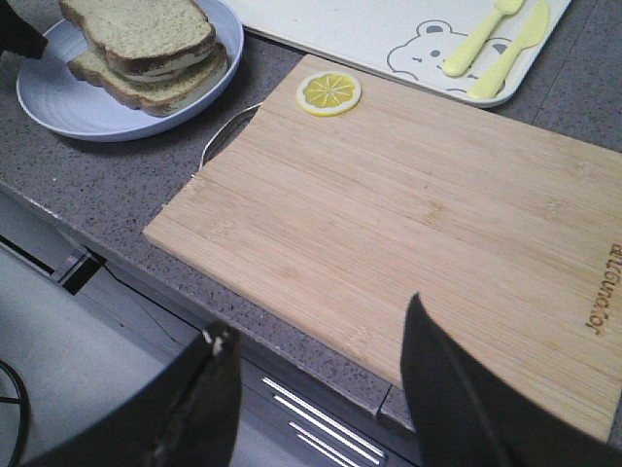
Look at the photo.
Suppose a robot drags the sandwich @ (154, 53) a little to the right. Relative to the image, is that away from the centre or toward the centre? -> Toward the centre
If you cut the picture in two and binned the half without the sandwich, which half, left or right, did you bin? -> Right
